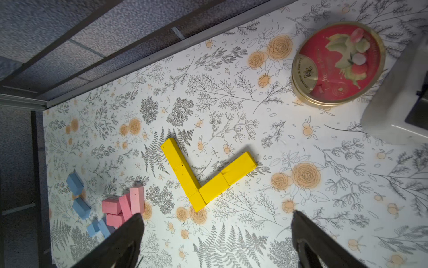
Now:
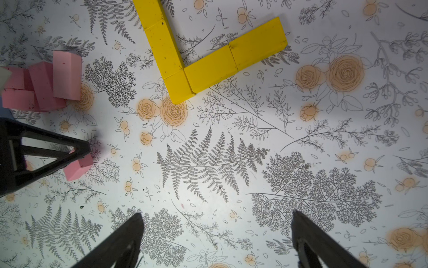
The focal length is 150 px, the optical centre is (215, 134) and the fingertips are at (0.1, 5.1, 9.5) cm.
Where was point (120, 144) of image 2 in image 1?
[170, 239]
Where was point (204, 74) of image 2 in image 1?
[210, 191]
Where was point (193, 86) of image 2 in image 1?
[205, 199]
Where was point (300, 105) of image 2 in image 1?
[280, 201]
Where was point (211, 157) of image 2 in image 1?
[228, 245]
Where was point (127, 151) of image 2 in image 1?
[174, 243]
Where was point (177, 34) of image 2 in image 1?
[191, 165]
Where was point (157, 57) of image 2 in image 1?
[182, 185]
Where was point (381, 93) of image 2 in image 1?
[339, 186]
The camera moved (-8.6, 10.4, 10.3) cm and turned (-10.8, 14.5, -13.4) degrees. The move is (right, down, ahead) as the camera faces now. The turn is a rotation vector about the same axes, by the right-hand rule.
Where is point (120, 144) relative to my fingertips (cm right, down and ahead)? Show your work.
In image 1: (170, 239)
Lens distortion: small, but non-square pixels can throw off triangulation
Depth by eye ≈ 22.8 cm
Right of the camera ≈ -14.5 cm
Down from the camera ≈ 1.3 cm
Offset = (right, down, depth) - fingertips = (-14.5, 1.3, 22.8) - (0.1, 5.1, 9.5) = (-14.6, -3.8, 13.3) cm
Between the fingers? no
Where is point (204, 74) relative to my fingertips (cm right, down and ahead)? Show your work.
In image 1: (210, 191)
Lens distortion: small, but non-square pixels can throw off triangulation
Depth by eye ≈ 18.6 cm
Right of the camera ≈ -1.5 cm
Down from the camera ≈ -7.0 cm
Offset = (right, down, depth) - fingertips = (-1.5, -7.0, 18.6) - (0.1, 5.1, 9.5) = (-1.6, -12.1, 9.1) cm
Between the fingers? no
